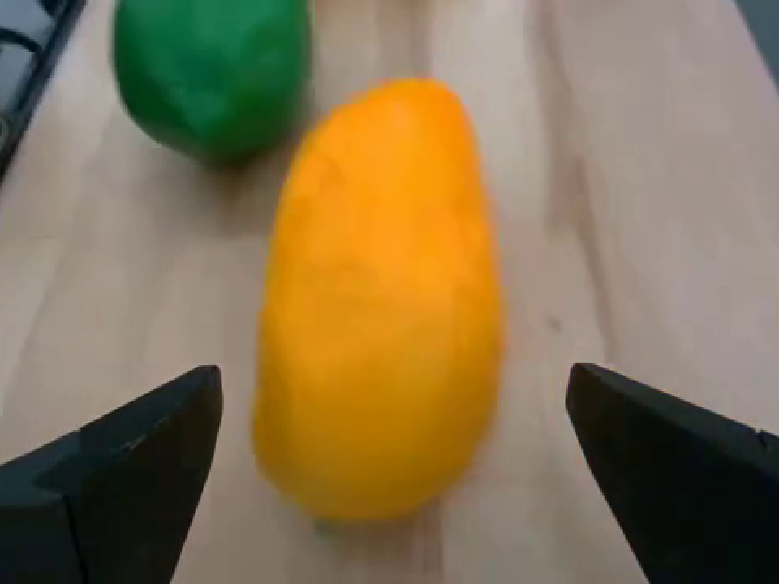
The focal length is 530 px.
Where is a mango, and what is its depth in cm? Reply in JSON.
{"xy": [378, 300], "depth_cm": 10.2}
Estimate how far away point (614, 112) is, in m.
0.18
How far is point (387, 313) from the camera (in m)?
0.10
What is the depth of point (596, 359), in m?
0.14
